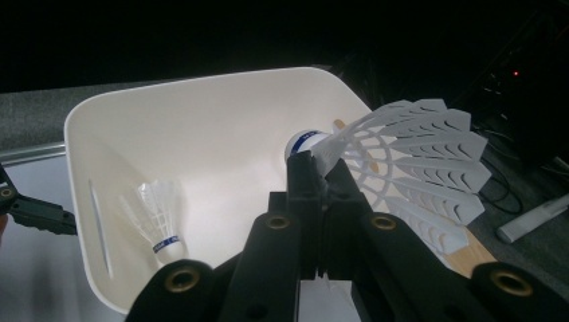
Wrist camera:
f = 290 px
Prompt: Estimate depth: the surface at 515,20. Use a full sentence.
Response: The z-distance from the camera to the surface at 515,20 is 996 mm.

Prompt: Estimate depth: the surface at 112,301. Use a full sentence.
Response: The z-distance from the camera to the surface at 112,301 is 148 mm.

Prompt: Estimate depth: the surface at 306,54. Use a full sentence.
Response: The z-distance from the camera to the surface at 306,54 is 1454 mm.

